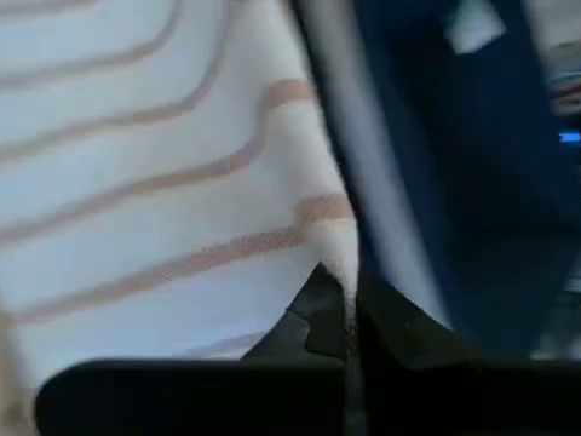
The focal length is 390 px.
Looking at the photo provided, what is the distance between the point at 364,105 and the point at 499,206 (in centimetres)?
30.0

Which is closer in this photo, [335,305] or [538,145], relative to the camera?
[335,305]

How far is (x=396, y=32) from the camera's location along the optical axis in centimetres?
37.0

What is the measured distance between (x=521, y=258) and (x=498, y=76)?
0.187m

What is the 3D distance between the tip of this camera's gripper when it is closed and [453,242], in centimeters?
37.9

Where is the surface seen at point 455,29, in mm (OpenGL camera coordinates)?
(165, 187, -381)

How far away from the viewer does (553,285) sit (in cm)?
33.4

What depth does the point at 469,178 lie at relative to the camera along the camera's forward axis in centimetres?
43.4

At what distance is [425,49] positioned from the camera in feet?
1.340

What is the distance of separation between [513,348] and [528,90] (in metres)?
0.262

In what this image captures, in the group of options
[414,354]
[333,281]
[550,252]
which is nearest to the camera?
[414,354]

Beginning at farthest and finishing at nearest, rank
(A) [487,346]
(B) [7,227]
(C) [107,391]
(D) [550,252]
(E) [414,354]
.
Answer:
(D) [550,252] → (A) [487,346] → (B) [7,227] → (E) [414,354] → (C) [107,391]

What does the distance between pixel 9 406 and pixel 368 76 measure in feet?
0.743

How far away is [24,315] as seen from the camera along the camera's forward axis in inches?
6.98

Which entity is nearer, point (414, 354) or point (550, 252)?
point (414, 354)

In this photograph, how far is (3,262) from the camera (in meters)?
0.180

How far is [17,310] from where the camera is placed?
0.178m

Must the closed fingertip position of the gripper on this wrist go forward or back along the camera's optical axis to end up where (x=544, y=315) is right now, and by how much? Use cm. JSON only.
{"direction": "forward", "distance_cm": 18.6}

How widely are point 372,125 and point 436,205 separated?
0.280 metres

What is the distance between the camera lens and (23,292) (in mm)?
179

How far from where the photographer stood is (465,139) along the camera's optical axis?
42.3 cm

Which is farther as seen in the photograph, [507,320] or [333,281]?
[507,320]

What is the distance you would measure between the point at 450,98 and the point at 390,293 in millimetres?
396

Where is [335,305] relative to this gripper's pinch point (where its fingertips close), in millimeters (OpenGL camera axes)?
(-6, 2, 31)

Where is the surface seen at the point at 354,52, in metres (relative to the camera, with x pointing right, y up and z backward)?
(0.032, 0.084, -0.197)

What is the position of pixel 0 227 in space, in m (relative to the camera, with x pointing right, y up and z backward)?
(-0.132, -0.004, -0.182)

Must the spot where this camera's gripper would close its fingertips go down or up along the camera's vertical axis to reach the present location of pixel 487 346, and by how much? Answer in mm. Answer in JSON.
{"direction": "down", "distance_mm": 71}
